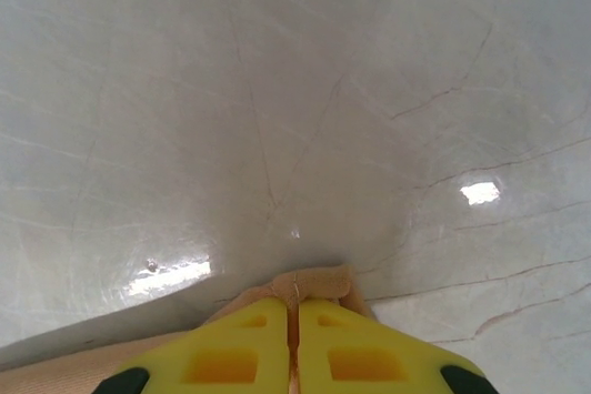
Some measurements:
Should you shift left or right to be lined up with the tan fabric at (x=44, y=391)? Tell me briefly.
In this image, the tan fabric at (x=44, y=391) sits on the gripper's left.
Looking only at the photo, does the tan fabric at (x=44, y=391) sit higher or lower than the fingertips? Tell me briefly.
The tan fabric at (x=44, y=391) is lower in the photo.
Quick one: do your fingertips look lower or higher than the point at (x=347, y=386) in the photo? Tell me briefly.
The fingertips are higher in the photo.
